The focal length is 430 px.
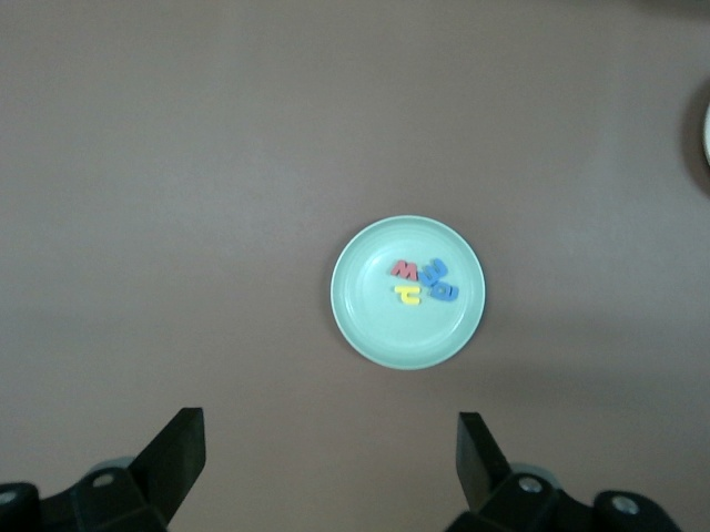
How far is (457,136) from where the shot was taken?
571 mm

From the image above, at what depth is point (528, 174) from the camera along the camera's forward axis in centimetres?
56.9

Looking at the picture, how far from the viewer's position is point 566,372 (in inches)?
22.72

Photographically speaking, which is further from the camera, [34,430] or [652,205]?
[34,430]

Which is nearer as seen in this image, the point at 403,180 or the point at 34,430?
the point at 403,180

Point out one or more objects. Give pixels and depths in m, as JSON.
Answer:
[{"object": "green plate", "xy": [353, 324], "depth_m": 0.576}]

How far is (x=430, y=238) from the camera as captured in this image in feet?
1.87

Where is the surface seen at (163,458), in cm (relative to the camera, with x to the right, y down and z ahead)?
(-5.4, 5.2, 11.9)

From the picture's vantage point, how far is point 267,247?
1.935 feet

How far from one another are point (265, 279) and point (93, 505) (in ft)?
1.65

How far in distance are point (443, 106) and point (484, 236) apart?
0.595 ft

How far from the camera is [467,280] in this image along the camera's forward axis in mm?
567

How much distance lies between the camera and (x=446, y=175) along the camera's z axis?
22.62 inches

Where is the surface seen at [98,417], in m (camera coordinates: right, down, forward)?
(-0.374, 0.211, 0.612)

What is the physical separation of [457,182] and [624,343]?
31.0 cm

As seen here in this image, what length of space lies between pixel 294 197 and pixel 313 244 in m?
0.07

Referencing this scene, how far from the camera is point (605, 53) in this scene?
0.56m
